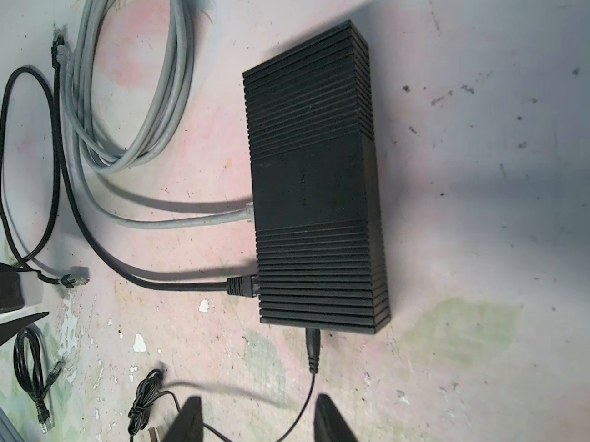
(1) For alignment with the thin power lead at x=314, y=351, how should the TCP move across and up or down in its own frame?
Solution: You'd move 3.6cm right and 4.3cm down.
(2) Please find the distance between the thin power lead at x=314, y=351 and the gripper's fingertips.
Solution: Something like 8.5cm.
